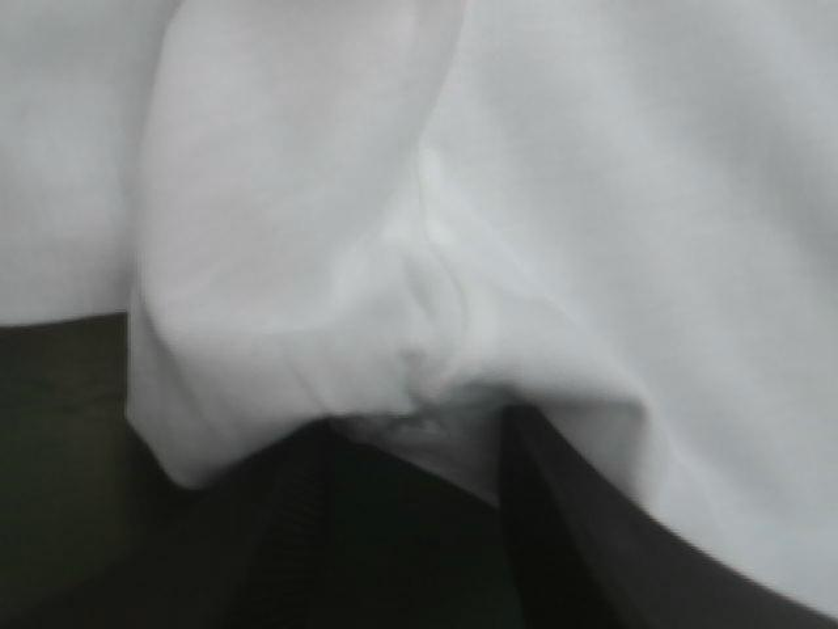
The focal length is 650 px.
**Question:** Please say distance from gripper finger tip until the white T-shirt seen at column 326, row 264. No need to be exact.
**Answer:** Approx. 4 cm

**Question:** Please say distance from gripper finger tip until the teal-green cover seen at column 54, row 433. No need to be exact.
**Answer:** Approx. 6 cm

